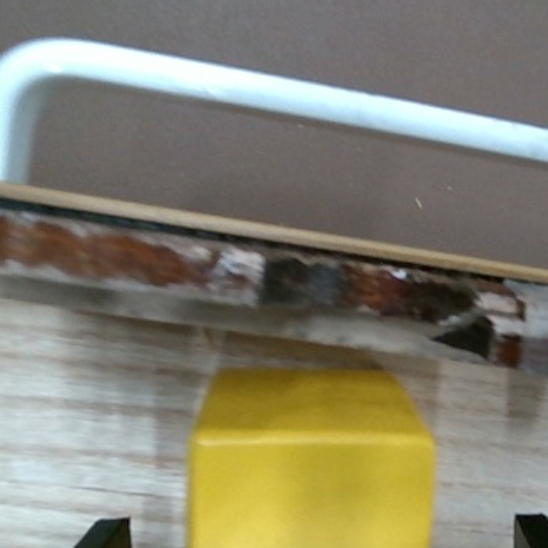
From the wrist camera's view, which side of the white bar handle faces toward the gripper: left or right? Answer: Right
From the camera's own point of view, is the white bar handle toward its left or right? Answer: Left
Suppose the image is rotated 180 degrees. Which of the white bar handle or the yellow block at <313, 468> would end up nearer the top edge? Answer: The yellow block
